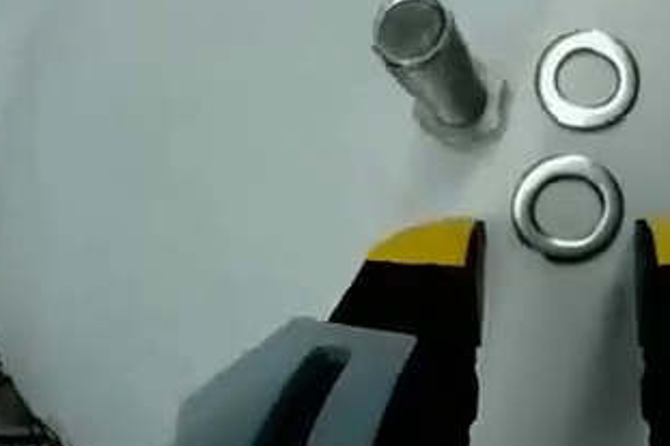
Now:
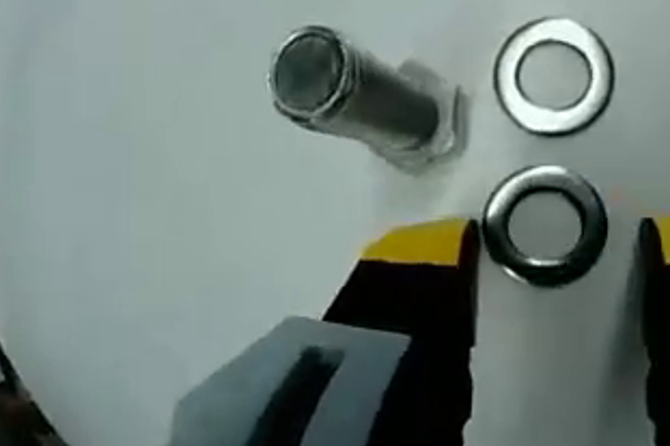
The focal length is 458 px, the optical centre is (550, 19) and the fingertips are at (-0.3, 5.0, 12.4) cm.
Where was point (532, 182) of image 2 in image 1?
[559, 169]
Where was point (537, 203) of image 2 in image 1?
[562, 189]
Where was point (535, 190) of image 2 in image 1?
[561, 177]
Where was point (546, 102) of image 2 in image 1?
[578, 100]
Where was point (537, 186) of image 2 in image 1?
[564, 173]
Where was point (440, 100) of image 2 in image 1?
[489, 88]
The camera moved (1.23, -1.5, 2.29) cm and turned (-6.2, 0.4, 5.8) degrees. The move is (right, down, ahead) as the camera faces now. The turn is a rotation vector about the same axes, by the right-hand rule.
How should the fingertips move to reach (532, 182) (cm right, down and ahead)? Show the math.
Same point in image 1: (559, 169)
Lens distortion: small
Without the rotation = (559, 169) rotated by (6.2, -0.4, -5.8) degrees = (568, 114)
Parallax in y = 114 - 182 = -68 px
Pixels from centre = 114 - 19 = 95 px
Depth = (focal length * move down - pixels from centre * move ahead) / parallax = (458 * (-1.5) - 95 * 2.29) / (-68) = (-687 - 217.55) / (-68) = -904.55 / (-68) = 13.3 cm
Right of the camera ≈ -0.5 cm
Down from the camera ≈ 5.0 cm
Offset = (right, down, depth) - fingertips = (-0.5, 5.0, 13.3) - (-0.3, 5.0, 12.4) = (-0.2, 0.0, 0.9) cm
Between the fingers? maybe
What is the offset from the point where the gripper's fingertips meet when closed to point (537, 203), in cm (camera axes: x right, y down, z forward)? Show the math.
Same point in image 1: (562, 189)
Lens distortion: small
Without the rotation = (562, 189) rotated by (6.2, -0.4, -5.8) degrees = (573, 133)
Parallax in y = 133 - 203 = -70 px
Pixels from centre = 133 - 19 = 114 px
Depth = (focal length * move down - pixels from centre * move ahead) / parallax = (458 * (-1.5) - 114 * 2.29) / (-70) = (-687 - 261.06) / (-70) = -948.06 / (-70) = 13.5 cm
Right of the camera ≈ -0.4 cm
Down from the camera ≈ 5.8 cm
Offset = (right, down, depth) - fingertips = (-0.4, 5.8, 13.5) - (-0.3, 5.0, 12.4) = (-0.1, 0.8, 1.1) cm
Between the fingers? maybe
